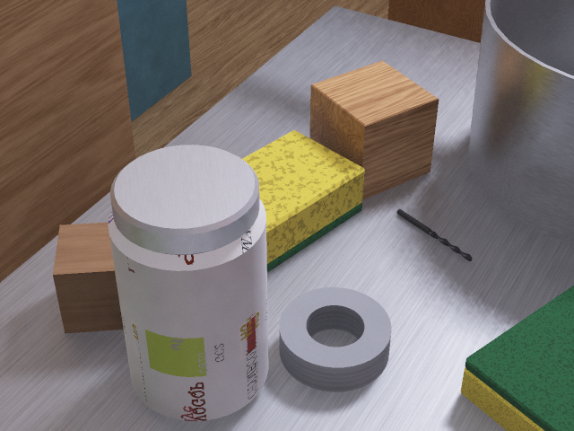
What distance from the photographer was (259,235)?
17.04 inches

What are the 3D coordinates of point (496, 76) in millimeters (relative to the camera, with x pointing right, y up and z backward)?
(131, 87, -588)

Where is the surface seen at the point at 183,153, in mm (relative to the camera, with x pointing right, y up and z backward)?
(-50, 30, -450)

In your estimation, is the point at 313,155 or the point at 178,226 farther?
the point at 313,155

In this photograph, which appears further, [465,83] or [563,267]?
[465,83]

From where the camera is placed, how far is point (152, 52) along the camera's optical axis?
2138 mm

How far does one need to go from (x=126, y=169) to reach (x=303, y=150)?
0.198 meters

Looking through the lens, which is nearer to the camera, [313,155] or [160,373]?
[160,373]

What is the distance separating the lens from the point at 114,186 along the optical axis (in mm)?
430

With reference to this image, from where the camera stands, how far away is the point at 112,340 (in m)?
0.530

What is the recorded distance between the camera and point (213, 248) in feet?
1.359

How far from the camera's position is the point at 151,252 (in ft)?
1.369

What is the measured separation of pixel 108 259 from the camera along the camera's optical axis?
1.694ft

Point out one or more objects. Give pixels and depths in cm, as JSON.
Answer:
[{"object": "cube", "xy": [376, 124], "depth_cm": 59.8}, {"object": "jar", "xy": [192, 279], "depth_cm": 41.8}]

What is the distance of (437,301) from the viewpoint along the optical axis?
0.556 meters

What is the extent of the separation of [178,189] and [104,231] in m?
0.123

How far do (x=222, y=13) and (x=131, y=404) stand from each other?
2197 millimetres

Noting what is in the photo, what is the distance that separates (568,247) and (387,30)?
30.7 cm
